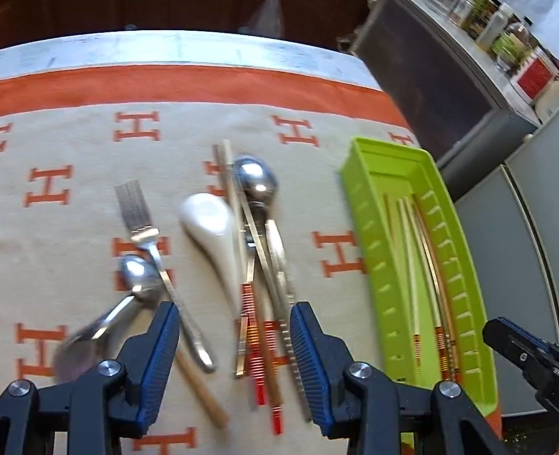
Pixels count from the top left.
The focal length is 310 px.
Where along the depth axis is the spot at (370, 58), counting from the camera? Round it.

~0.89 metres

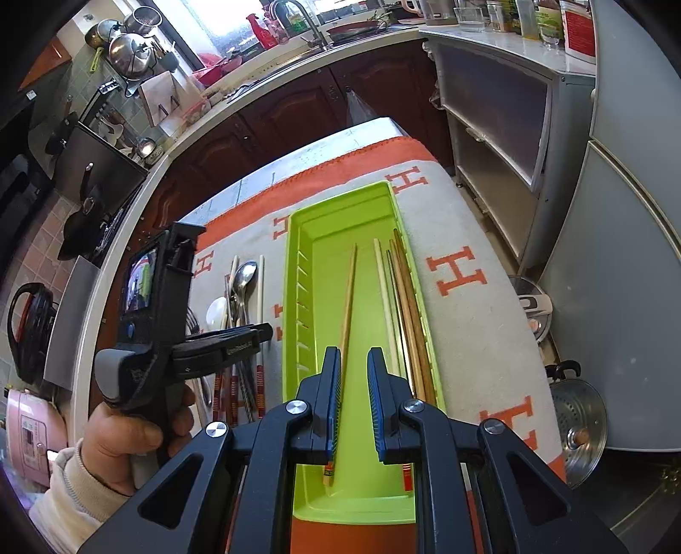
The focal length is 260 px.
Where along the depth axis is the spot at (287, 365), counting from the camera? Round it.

~0.20 metres

